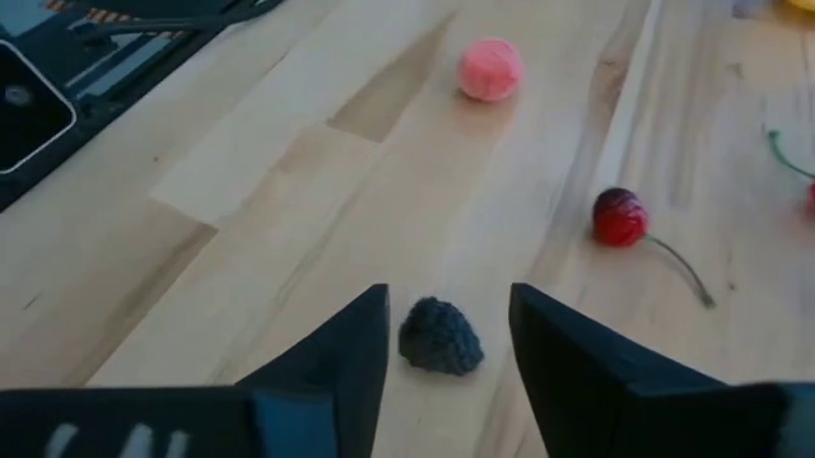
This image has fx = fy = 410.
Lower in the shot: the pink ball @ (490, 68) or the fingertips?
the fingertips

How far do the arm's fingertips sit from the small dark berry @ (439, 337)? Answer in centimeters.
approx. 2.2 cm

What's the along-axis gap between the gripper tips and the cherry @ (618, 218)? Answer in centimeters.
approx. 4.7 cm

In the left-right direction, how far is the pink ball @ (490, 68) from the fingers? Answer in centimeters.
2.4 cm to the right

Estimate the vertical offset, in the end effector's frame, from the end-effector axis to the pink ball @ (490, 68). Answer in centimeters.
5.9 cm up

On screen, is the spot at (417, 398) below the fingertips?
yes

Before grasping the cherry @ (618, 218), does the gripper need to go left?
no

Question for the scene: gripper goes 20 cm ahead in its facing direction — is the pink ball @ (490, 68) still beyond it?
no

